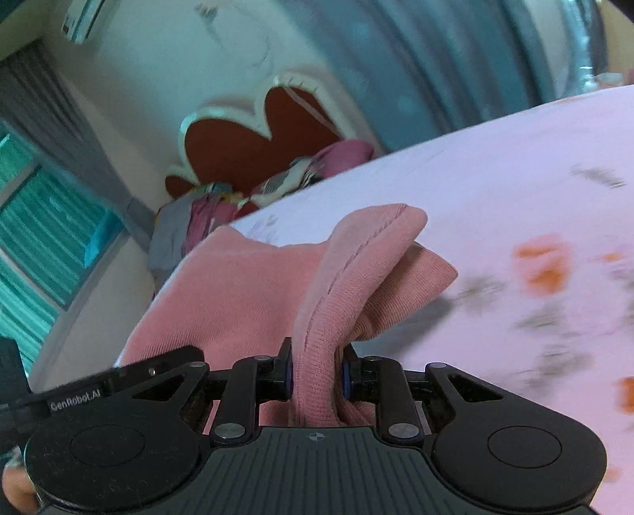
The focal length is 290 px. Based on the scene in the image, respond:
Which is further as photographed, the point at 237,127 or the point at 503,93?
the point at 237,127

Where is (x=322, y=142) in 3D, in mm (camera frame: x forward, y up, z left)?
(1294, 624, -25)

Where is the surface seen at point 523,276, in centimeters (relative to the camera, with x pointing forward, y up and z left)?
(19.2, -0.1, -16.2)

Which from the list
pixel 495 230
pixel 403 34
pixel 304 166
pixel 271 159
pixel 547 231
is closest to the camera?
pixel 547 231

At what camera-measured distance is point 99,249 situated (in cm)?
181.8

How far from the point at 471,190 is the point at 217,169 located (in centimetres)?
159.9

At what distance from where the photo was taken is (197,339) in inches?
5.99

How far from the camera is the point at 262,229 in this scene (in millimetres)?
553

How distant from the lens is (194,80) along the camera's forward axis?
121.8 cm

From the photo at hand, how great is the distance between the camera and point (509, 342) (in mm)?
171

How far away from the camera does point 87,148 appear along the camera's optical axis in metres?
1.41

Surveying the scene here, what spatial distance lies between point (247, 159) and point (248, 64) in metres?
0.53

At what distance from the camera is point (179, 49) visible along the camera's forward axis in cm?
107.0

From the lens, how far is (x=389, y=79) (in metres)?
0.94

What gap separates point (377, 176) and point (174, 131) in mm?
1635

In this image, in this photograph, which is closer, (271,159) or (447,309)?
(447,309)

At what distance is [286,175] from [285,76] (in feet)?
1.56

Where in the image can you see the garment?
(245, 285)
